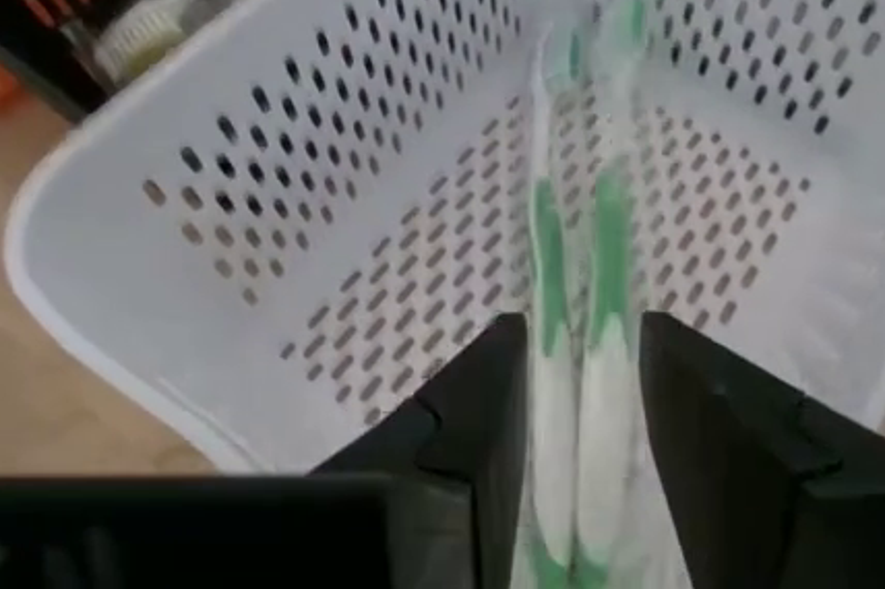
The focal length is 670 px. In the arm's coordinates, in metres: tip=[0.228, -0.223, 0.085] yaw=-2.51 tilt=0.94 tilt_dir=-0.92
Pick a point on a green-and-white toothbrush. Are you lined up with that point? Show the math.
Green-and-white toothbrush: pixel (611, 267)
Spot straight below the gripper: (564, 462)
Error right in the image ≈ 0.017 m
Error up in the image ≈ 0.061 m
Image right, in the arm's axes = (cos(yaw), sin(yaw)) = (cos(-2.51), sin(-2.51)) = (-0.807, -0.590)
Image up, in the arm's axes = (-sin(yaw), cos(yaw)) = (0.590, -0.807)
Move = error right · image right + error up · image up = 0.017 · (-0.807, -0.590) + 0.061 · (0.590, -0.807) = (0.022, -0.059) m
New position = tip + move = (0.228, -0.223) + (0.022, -0.059) = (0.250, -0.282) m
Length of the move = √(0.022² + (-0.059)²) = 0.063 m
Lined up (within 0.02 m)? 0.063 ≥ 0.02, so no
